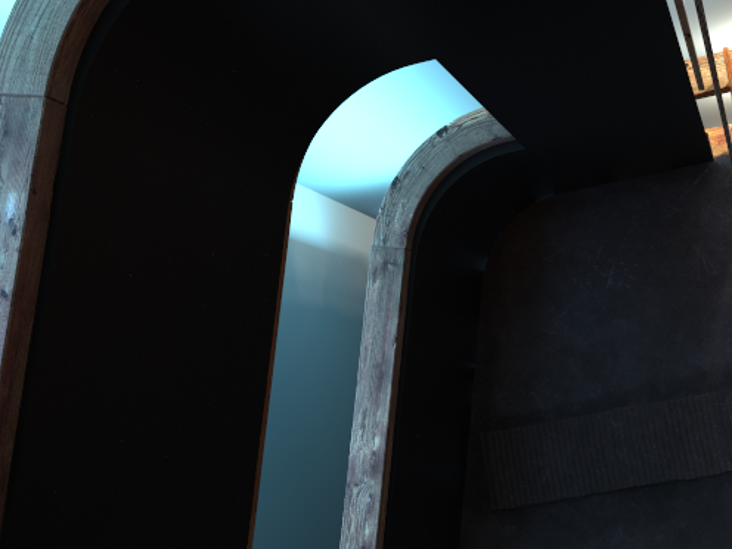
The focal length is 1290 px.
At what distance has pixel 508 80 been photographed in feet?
17.0

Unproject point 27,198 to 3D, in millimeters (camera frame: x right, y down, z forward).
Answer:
(-848, -196, 3316)

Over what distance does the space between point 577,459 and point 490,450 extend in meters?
0.52

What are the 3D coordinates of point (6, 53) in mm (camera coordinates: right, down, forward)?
(-932, -575, 3382)

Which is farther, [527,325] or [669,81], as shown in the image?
[527,325]

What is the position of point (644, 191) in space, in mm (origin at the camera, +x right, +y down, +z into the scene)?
(1684, -502, 7760)

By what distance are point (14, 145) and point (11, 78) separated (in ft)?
0.58

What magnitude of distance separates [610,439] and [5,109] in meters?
5.09

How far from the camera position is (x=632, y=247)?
7.75m

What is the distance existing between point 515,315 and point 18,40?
498 cm

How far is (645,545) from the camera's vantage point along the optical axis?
758cm

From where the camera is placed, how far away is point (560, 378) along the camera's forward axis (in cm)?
781

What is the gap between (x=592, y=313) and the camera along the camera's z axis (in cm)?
779

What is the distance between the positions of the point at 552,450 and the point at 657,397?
0.69 m

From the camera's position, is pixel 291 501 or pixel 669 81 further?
pixel 291 501

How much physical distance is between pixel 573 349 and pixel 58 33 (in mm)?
5018

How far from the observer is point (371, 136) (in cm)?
782

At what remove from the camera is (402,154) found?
8390 mm

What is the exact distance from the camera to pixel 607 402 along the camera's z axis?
7714 millimetres

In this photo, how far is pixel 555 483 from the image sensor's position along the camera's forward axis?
774cm
